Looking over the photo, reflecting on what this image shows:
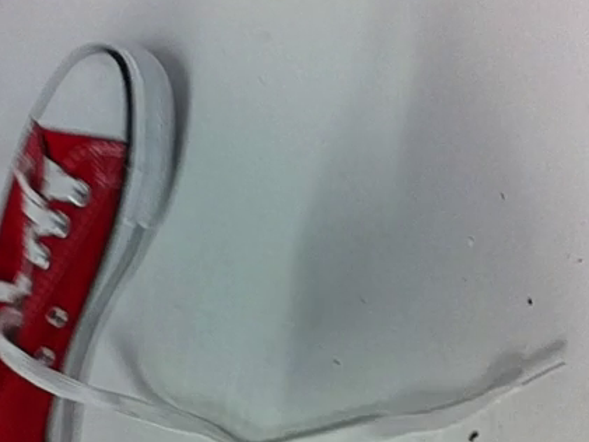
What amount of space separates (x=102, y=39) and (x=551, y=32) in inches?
9.52

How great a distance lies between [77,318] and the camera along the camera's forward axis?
0.638 feet

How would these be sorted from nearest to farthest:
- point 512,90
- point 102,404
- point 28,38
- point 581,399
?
1. point 581,399
2. point 512,90
3. point 102,404
4. point 28,38

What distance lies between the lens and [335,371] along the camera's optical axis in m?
0.194

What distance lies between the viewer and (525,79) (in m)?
0.191

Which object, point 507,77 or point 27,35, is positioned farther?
point 27,35

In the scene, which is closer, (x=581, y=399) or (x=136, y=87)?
(x=581, y=399)

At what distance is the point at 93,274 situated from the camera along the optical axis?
0.193 m

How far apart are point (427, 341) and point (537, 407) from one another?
5.5 centimetres

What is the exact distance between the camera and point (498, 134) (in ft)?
0.627

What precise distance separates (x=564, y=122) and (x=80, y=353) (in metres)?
0.247

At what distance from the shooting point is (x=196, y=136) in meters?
0.230

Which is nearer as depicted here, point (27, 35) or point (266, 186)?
point (266, 186)

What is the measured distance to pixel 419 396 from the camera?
183 mm

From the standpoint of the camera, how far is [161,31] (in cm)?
24.8

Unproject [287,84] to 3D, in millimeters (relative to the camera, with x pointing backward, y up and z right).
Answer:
(-221, 64, -3)

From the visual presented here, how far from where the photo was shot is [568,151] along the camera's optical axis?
0.596ft

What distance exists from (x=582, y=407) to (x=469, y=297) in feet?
0.225

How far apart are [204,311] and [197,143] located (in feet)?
0.263

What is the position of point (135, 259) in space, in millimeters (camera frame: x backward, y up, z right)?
(-228, -18, -78)

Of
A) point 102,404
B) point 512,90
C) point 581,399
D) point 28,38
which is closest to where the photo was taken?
point 581,399

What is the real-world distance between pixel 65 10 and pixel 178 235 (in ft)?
0.607

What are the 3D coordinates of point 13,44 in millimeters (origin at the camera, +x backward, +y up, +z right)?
(-286, 130, -195)
